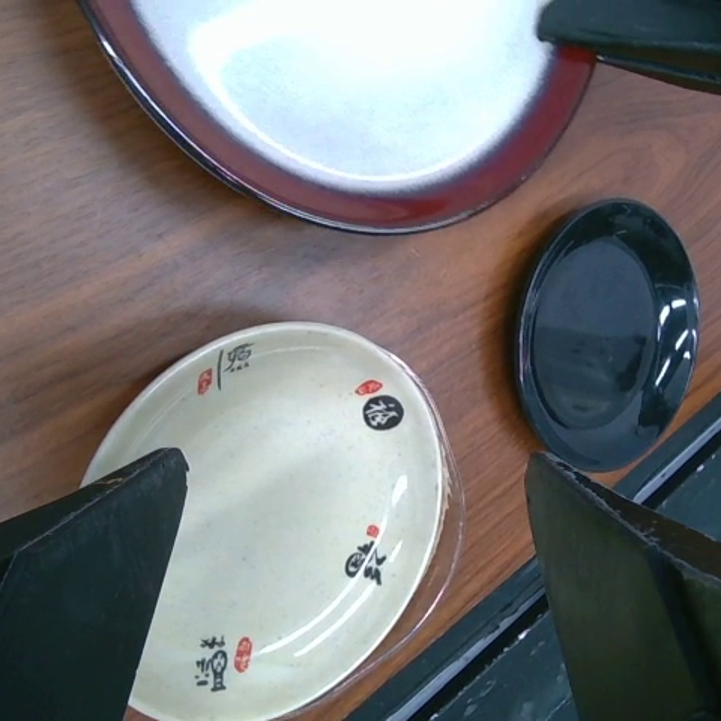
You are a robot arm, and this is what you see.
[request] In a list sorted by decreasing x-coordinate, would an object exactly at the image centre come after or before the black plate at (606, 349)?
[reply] after
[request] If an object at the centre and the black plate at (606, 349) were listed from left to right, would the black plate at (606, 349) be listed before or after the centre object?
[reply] after
